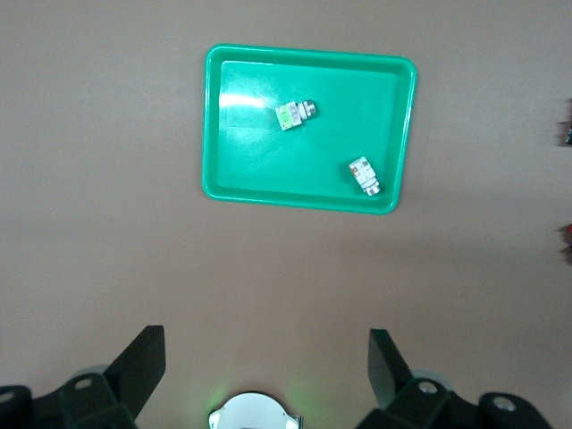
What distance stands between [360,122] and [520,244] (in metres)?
0.365

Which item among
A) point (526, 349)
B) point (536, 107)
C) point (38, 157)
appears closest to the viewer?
point (536, 107)

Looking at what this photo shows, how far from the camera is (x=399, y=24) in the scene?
54.8 centimetres

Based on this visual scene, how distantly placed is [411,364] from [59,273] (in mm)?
721

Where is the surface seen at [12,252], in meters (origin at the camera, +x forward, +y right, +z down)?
(0.671, -0.540, 0.067)

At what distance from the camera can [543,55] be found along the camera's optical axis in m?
0.548

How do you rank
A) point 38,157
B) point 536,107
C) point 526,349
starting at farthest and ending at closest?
point 526,349 > point 38,157 > point 536,107

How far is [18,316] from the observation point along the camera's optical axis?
704mm

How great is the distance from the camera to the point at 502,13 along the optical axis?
537 millimetres

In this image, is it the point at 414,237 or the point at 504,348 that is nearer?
the point at 414,237

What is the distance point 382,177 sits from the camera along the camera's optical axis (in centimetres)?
60.3

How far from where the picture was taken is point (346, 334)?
2.229 feet

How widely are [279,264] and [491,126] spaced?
43.7 cm

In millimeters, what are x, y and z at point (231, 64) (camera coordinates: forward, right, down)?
(574, -96, -255)

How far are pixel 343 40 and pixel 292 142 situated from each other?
182 mm

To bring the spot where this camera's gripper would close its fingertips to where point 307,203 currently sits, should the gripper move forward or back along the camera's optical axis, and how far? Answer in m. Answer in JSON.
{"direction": "forward", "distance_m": 0.436}

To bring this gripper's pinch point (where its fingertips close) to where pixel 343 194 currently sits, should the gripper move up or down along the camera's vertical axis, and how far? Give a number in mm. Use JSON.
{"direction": "up", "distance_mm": 105}

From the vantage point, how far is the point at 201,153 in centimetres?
61.1

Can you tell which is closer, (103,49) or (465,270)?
(103,49)

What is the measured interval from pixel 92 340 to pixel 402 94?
2.497 ft

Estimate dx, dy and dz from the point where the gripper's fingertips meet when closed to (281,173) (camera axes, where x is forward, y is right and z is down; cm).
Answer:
(44.8, -0.3, -14.1)

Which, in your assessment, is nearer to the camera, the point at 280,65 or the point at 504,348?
the point at 280,65

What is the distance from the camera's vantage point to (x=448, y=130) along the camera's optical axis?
0.582 metres

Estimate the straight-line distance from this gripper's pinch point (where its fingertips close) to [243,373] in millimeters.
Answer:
610

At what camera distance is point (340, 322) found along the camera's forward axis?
2.210ft

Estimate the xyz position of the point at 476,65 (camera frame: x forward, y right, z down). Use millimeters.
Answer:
(556, 304, -247)

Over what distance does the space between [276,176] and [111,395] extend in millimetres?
531
